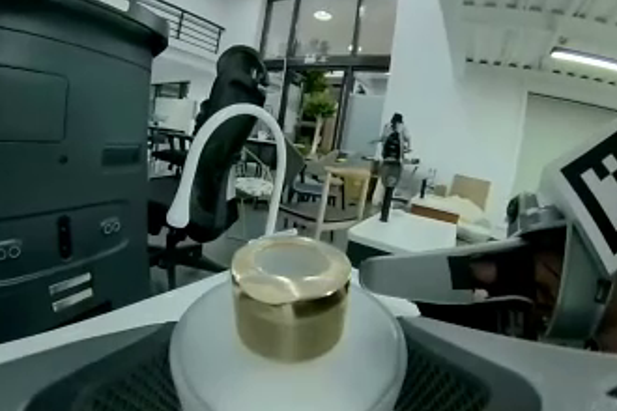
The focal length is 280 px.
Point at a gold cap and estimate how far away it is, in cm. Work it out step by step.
Location: (288, 283)
Endpoints: (234, 299), (346, 299)
Apparent span = 346 - 234 = 112 px
True span ≈ 2.5 cm
Depth = focal length * true span / apparent span = 280 * 2.5 / 112 = 6.2 cm
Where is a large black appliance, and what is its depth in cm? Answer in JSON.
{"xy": [36, 94], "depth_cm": 37.1}
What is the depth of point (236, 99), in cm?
106.2
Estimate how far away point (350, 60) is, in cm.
533.4
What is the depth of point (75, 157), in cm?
46.8
